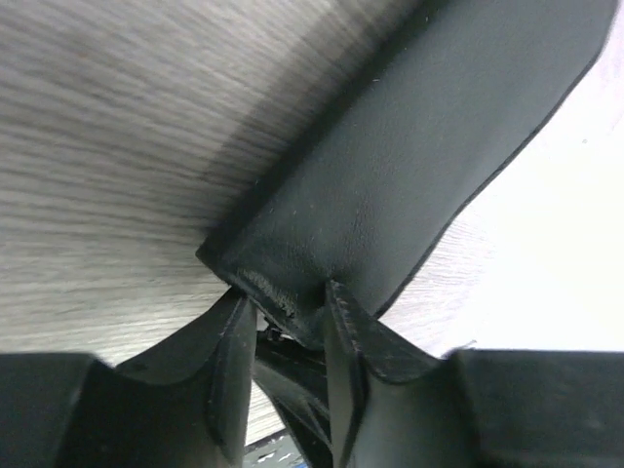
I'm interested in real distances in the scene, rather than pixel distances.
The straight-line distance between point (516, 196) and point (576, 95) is 106 mm.
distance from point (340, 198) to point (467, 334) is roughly 609 mm
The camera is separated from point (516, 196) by 436 mm.
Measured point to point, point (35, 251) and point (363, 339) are 83 mm apart.
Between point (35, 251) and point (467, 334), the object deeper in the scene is point (467, 334).
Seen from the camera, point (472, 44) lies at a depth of 171 mm.
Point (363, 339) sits 88 mm from the camera.
